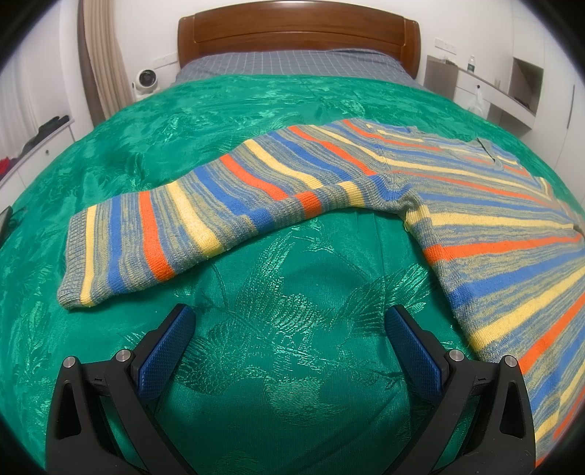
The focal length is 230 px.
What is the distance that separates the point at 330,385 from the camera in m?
0.079

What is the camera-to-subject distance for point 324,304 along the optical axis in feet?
0.323

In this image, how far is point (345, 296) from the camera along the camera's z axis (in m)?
0.101

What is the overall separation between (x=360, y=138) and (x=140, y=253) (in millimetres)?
222

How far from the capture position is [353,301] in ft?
0.330

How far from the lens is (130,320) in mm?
88

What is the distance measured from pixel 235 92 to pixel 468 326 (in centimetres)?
56.2

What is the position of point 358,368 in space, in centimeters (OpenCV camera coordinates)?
(2.9, 5.7, 8.3)

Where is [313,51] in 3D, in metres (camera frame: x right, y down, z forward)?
(0.142, -1.227, 1.108)

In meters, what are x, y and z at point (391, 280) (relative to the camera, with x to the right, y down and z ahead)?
(0.051, 0.022, 0.107)

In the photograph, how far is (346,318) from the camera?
0.316 feet

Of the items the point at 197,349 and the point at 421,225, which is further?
the point at 421,225

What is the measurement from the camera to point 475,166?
20.9cm

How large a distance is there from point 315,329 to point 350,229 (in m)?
0.059

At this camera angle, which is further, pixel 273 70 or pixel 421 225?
pixel 273 70

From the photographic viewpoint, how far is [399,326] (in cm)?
8.4

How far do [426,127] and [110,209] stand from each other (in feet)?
1.413

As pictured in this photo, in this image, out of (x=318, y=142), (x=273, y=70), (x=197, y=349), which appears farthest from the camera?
(x=273, y=70)

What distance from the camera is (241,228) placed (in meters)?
0.118

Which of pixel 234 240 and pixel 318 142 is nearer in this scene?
pixel 234 240

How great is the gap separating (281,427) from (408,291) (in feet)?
0.291

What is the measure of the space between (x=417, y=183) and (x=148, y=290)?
197 mm

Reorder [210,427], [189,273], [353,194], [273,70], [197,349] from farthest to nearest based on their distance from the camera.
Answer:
[273,70] > [353,194] > [189,273] > [197,349] > [210,427]
